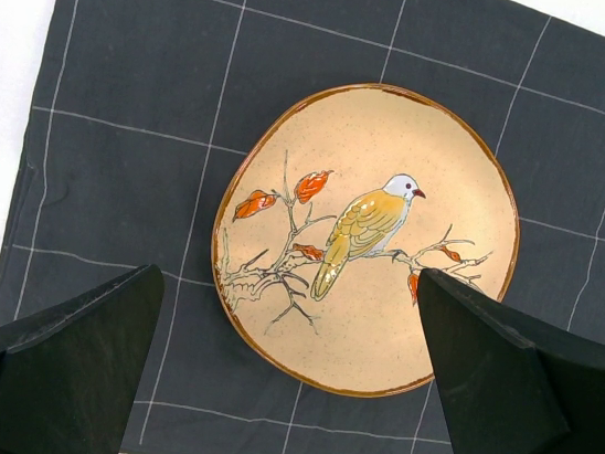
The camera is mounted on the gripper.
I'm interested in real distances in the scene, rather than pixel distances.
- Euclidean distance the spot at pixel (55, 251) to the spot at pixel (316, 151): 7 inches.
- distance camera to the spot at pixel (95, 16): 10 inches.
- range to the spot at pixel (547, 41): 11 inches.
- measured depth of the spot at pixel (55, 251): 11 inches.
- spatial distance the spot at pixel (241, 46) to the spot at pixel (547, 41): 8 inches.
